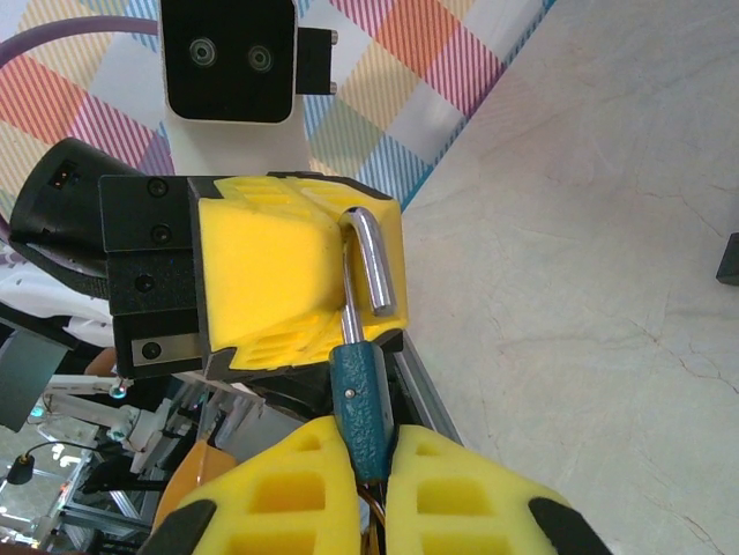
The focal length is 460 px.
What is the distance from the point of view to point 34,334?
40.7 cm

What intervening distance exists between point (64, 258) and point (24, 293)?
193 millimetres

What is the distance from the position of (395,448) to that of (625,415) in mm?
239

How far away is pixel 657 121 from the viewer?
1.132ft

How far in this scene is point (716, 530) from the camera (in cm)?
20.6

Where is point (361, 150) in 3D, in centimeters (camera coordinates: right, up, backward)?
(-0.3, 18.7, -66.3)

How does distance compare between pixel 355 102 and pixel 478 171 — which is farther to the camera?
pixel 355 102

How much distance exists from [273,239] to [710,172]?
1.043 feet

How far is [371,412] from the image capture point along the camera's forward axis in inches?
3.15

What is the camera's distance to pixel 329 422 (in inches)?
3.39

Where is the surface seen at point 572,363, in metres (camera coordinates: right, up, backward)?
(0.143, -0.058, -0.309)

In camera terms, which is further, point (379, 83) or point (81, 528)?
point (81, 528)

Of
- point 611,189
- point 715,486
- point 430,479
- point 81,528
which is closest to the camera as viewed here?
point 430,479

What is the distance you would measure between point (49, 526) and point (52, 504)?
15.2 centimetres

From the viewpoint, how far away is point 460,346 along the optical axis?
41.5 centimetres

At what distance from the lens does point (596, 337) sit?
302 millimetres

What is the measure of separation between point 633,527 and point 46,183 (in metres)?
0.326

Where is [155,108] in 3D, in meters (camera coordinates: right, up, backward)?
(-0.271, 0.222, -0.586)

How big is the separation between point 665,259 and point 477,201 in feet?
0.787

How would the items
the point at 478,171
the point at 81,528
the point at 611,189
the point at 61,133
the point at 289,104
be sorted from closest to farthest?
the point at 289,104 → the point at 611,189 → the point at 478,171 → the point at 61,133 → the point at 81,528

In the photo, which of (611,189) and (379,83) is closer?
(611,189)

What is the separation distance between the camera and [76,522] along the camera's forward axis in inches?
113.20

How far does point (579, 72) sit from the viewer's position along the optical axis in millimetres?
461
